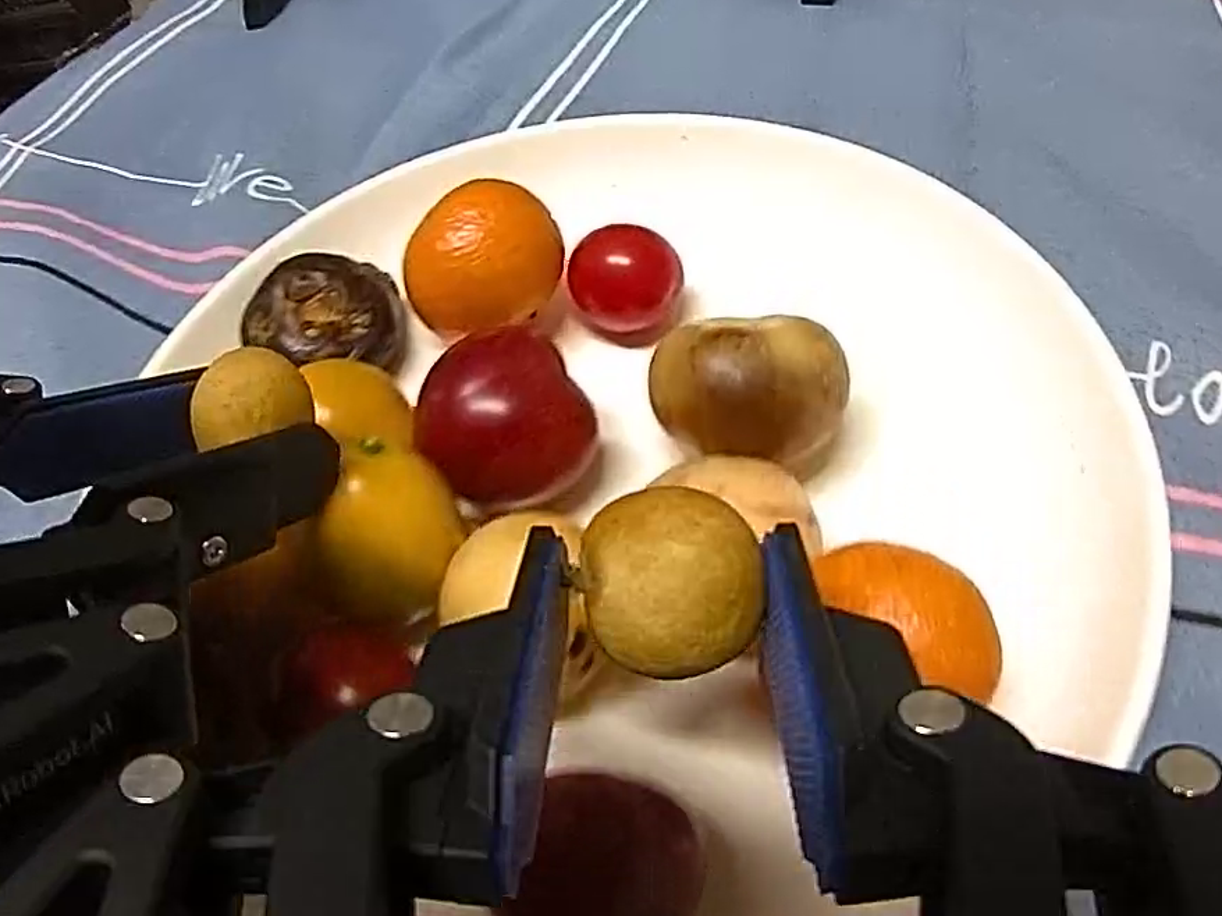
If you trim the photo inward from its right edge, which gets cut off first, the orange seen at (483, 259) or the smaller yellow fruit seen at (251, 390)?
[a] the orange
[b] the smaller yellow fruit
a
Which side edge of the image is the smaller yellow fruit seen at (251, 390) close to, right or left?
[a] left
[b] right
a
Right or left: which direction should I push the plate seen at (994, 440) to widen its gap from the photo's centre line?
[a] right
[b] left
a
